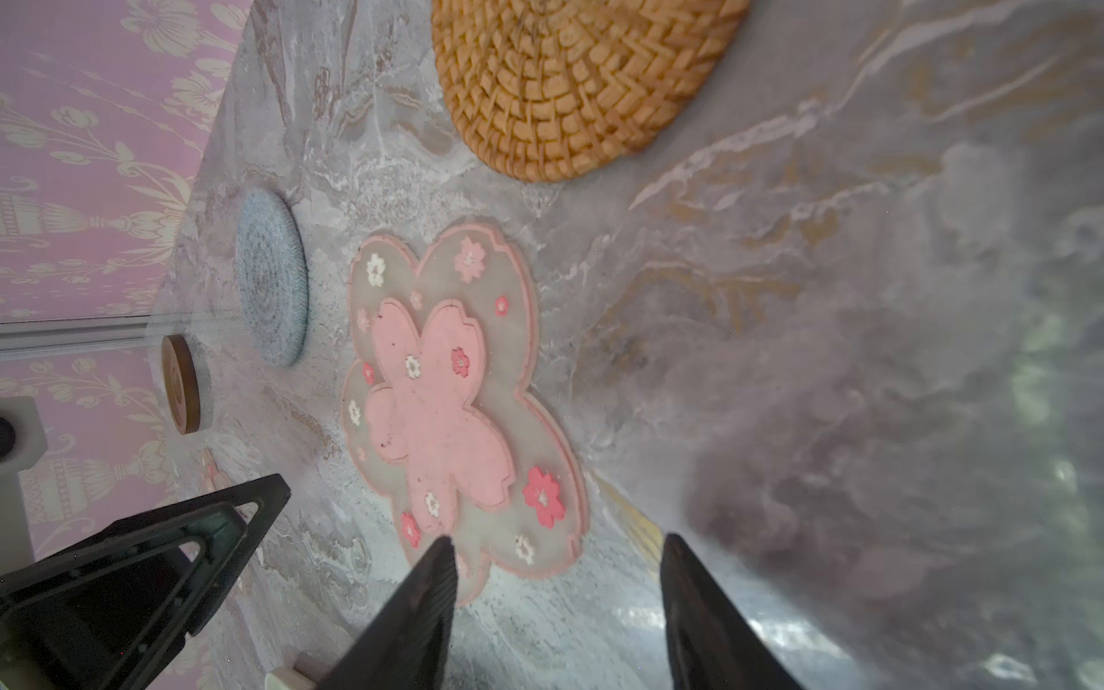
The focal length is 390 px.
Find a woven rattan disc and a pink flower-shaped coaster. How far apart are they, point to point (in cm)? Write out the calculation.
Woven rattan disc: at (565, 77), depth ≈ 10.2 cm
Pink flower-shaped coaster: at (457, 444), depth ≈ 15.7 cm
Gap across the image ≈ 11.3 cm
Depth gap = 15.7 − 10.2 = 5.5 cm
Distance = √(gap across the image² + depth gap²) = √(11.3² + 5.5²) = 12.6 cm
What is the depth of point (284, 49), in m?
0.211
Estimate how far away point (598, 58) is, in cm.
9.7
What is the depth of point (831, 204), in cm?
7.6
